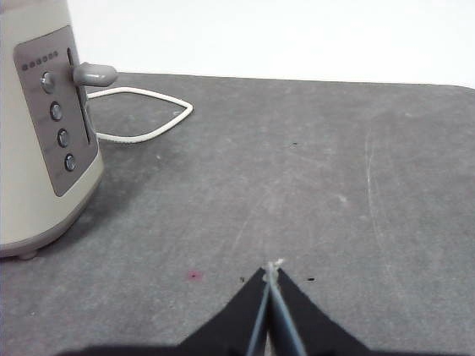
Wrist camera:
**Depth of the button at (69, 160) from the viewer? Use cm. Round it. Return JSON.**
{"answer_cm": 30}

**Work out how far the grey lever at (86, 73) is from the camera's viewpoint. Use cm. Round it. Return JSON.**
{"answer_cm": 29}

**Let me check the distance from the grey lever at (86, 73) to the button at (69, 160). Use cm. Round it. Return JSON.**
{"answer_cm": 7}

